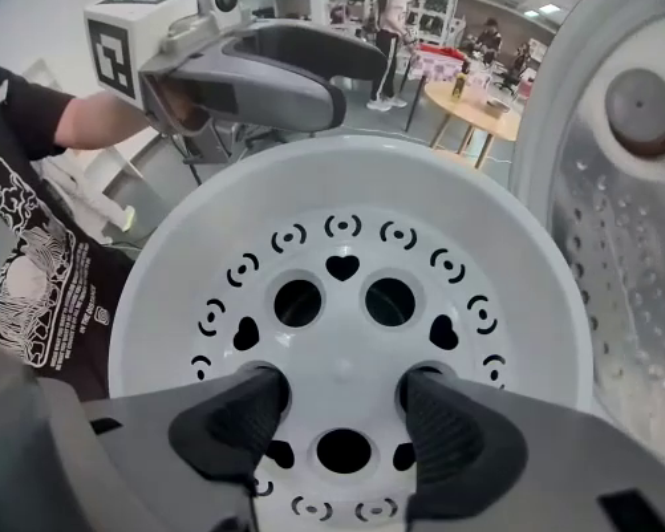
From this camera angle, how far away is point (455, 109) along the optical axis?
0.69m

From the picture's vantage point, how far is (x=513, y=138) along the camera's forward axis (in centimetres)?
62.0

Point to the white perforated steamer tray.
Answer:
[339, 262]

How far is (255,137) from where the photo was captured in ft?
5.76

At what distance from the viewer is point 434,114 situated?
2.00 metres

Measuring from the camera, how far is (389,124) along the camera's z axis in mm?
1885

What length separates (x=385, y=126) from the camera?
1864 mm
